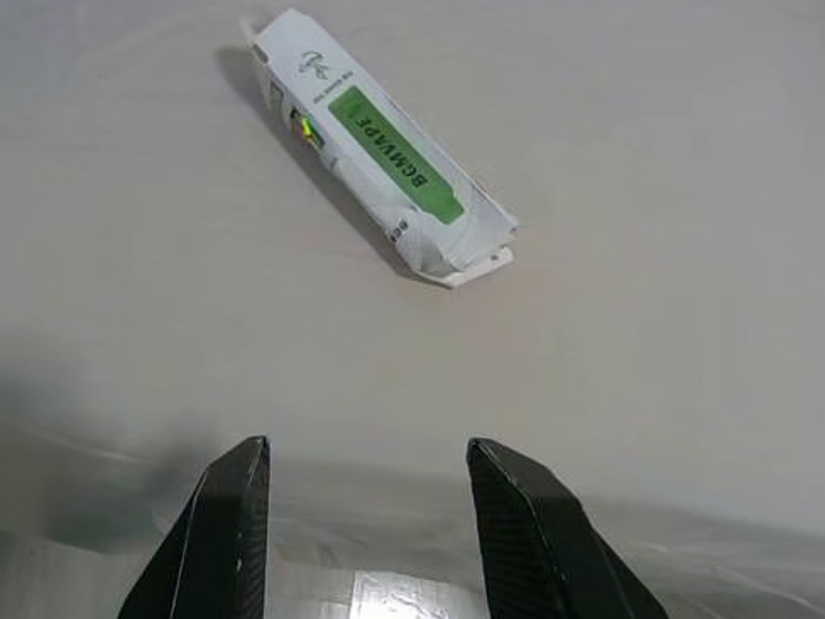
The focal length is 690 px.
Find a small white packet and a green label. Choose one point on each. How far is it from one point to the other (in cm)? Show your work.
Small white packet: pixel (447, 229), depth ≈ 28.3 cm
Green label: pixel (399, 158), depth ≈ 29.2 cm
Gap in the image plane ≈ 3.7 cm
Depth gap = 29.2 - 28.3 = 0.9 cm
Straight-line distance = √(gap in the image plane² + depth gap²) = √(3.7² + 0.9²) = 3.8 cm
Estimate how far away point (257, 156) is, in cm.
32.6
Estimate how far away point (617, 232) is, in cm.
31.3
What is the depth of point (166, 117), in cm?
33.5
